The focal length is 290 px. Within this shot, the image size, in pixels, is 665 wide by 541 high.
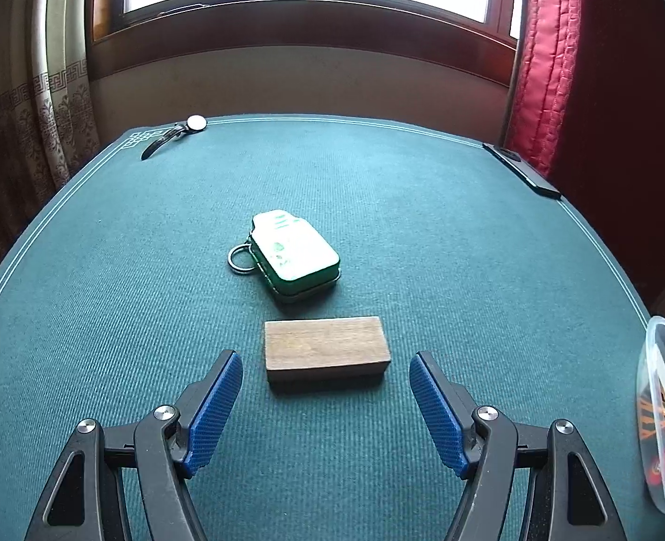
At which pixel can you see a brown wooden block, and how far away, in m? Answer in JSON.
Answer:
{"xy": [325, 349], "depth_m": 0.134}

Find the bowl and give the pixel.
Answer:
(663, 423)

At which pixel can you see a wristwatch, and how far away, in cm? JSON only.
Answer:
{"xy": [177, 133], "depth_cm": 33.0}

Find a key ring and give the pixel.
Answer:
[293, 252]

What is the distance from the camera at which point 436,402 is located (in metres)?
0.084

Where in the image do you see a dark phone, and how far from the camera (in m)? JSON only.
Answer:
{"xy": [519, 169], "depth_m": 0.382}

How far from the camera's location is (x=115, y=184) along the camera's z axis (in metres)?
0.260

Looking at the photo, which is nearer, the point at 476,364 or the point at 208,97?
the point at 476,364

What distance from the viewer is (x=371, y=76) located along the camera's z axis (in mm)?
525

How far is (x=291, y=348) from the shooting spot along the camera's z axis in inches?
5.22

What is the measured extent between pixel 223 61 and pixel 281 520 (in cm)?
71.1

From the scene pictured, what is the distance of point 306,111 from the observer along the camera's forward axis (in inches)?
22.49

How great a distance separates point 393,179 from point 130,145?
1.308 feet

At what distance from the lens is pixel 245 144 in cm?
32.8

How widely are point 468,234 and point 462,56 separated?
21.64 inches

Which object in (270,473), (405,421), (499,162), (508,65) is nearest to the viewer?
(270,473)

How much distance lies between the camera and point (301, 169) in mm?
285

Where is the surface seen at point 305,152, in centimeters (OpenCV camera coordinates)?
(-3.1, -13.7, 31.6)

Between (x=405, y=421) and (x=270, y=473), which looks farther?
(x=405, y=421)

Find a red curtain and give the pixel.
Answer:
[540,60]

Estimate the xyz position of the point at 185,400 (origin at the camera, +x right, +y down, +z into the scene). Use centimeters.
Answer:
(-4.3, 3.9, 7.2)

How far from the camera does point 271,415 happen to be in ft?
0.400

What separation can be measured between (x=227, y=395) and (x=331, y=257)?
101 mm
